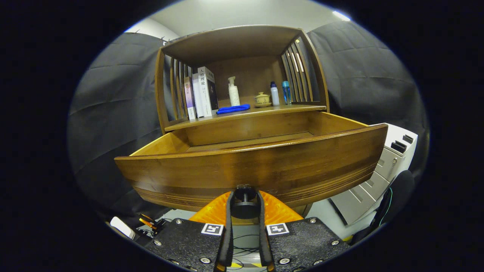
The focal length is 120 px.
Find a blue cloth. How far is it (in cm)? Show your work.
Position in the image: (244, 107)
Endpoints: (217, 111), (250, 106)
Apparent size = sqrt((250 - 217)**2 + (111 - 106)**2) = 33 px
True size ~ 14.7 cm
Distance from the camera = focal length * true size / apparent size = 120 * 14.7 / 33 = 53.5 cm
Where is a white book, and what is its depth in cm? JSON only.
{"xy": [199, 101], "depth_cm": 49.5}
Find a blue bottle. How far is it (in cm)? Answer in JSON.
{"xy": [286, 91], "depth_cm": 53.9}
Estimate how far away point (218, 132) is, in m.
0.448
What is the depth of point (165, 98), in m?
0.834
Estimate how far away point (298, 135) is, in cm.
42.1
